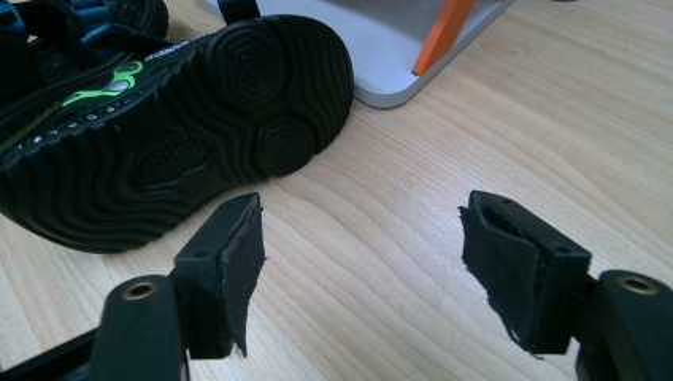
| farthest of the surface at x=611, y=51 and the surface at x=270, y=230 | the surface at x=611, y=51 |
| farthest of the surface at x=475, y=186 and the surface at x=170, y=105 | the surface at x=475, y=186 |
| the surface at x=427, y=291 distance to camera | 7 inches |
